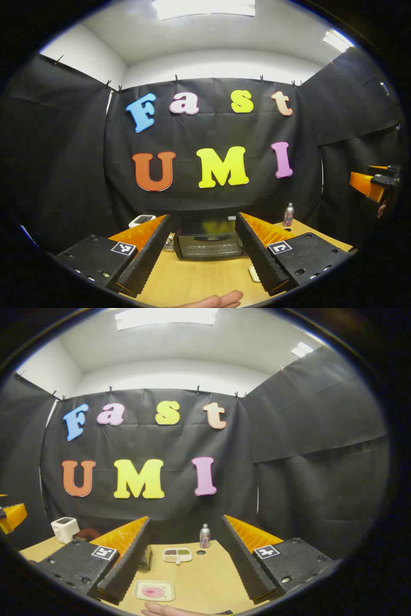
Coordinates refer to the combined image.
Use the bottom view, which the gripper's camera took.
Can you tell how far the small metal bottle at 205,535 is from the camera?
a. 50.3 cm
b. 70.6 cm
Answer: b
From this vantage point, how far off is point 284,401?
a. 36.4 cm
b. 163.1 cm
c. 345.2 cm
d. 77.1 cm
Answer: d
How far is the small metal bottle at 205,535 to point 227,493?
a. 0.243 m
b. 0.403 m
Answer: b
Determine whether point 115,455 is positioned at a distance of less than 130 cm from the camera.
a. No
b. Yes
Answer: b
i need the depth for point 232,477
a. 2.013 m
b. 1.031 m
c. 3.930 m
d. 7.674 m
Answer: b
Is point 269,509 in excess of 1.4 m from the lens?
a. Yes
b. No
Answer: b
